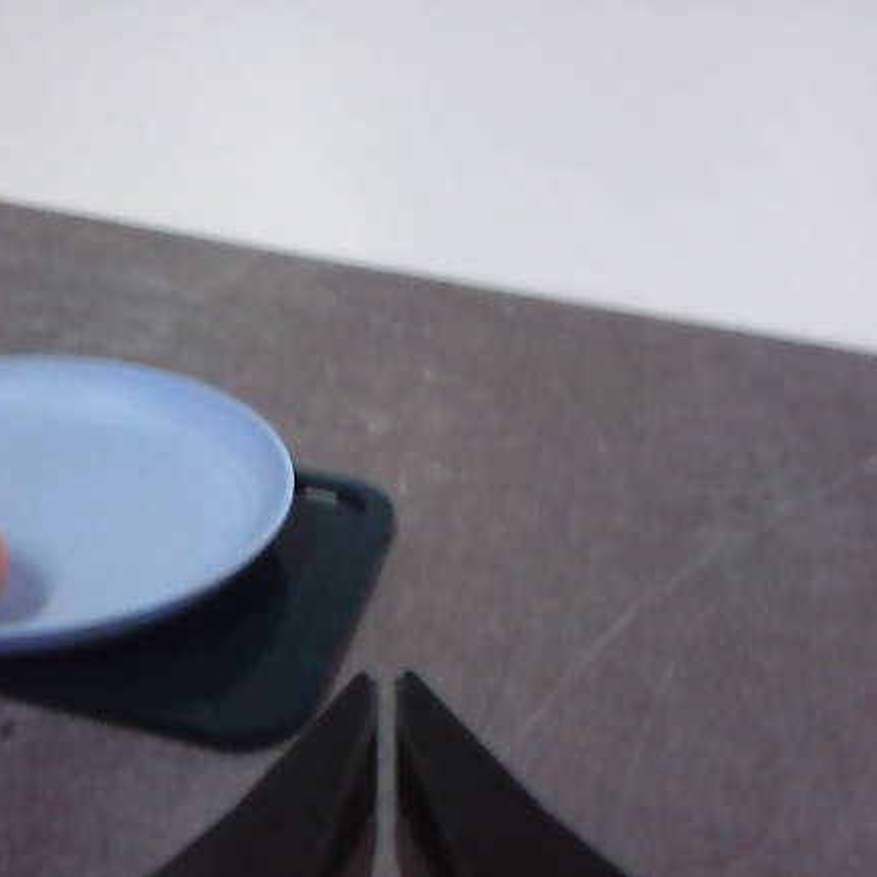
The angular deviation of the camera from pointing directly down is 63°.
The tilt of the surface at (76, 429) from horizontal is 10°.
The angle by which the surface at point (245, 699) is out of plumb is 82°.
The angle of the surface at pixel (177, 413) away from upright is 48°.
